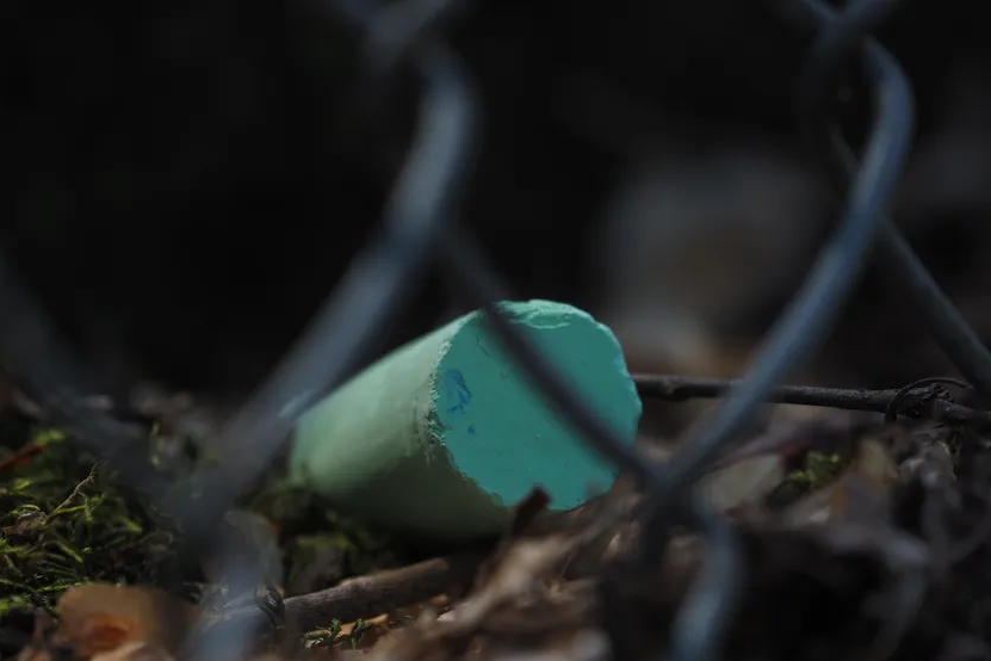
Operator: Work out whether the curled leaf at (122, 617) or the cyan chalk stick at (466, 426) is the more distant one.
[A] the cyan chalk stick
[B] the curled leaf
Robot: [A]
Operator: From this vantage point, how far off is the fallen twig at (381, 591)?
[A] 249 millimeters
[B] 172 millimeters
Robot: [A]
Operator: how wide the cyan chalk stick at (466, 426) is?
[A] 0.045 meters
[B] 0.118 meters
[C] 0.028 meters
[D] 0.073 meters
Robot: [C]
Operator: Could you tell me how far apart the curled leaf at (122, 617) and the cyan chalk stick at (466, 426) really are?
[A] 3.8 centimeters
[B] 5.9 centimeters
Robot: [B]
